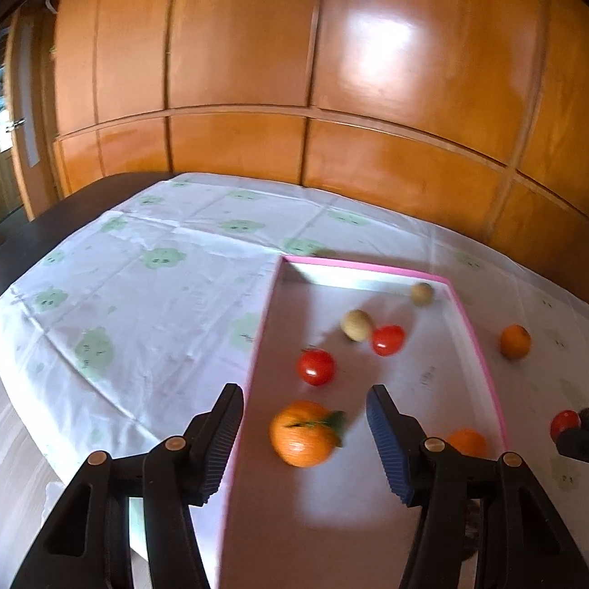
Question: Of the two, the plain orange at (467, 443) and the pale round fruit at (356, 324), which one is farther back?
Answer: The pale round fruit

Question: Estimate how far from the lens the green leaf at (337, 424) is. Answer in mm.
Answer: Roughly 153mm

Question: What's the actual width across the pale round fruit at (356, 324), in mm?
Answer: Roughly 29mm

